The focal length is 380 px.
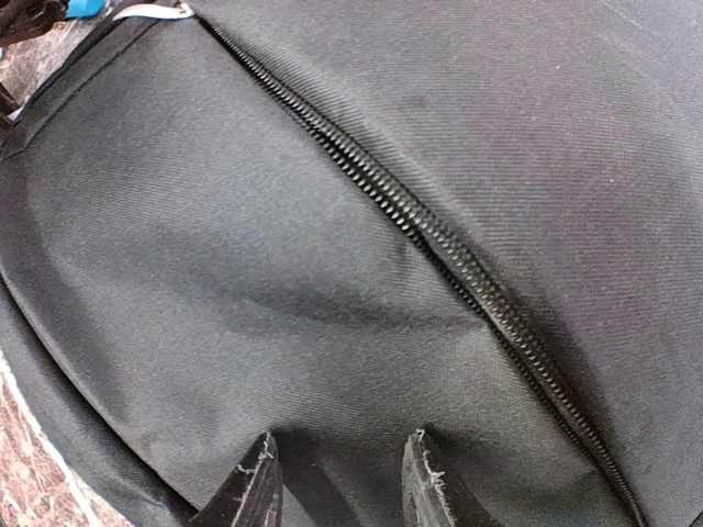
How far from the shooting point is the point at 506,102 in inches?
3.54

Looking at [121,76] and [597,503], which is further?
[121,76]

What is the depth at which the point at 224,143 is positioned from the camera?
3.93 inches

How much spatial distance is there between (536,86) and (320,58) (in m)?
0.062

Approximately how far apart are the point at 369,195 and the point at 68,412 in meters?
0.124

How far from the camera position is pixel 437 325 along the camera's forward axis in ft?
0.302

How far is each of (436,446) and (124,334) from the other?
0.316ft

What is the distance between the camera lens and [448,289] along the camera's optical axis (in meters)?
0.091

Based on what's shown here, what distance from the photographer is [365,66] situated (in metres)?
0.094

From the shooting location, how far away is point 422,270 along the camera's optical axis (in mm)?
91

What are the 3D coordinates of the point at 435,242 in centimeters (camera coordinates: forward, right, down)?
(9.0, 2.3, -0.5)

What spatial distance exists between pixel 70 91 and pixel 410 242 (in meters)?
0.136

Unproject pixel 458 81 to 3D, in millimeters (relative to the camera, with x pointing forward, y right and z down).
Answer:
(92, 32, -50)

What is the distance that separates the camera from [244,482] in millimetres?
69

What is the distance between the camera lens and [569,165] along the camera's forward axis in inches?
3.42

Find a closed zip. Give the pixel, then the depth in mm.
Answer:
(439, 235), 89 mm
